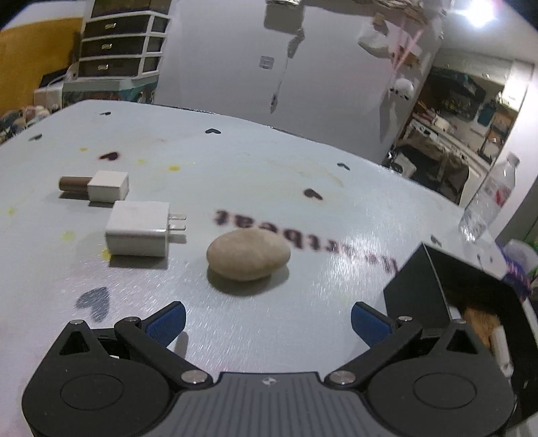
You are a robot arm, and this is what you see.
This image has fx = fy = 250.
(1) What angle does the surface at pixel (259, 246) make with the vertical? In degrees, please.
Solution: 78
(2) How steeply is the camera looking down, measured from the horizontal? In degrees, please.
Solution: 36
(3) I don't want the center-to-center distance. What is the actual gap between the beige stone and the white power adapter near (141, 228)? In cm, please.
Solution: 2.2
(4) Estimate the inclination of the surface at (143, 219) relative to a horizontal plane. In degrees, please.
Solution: 0
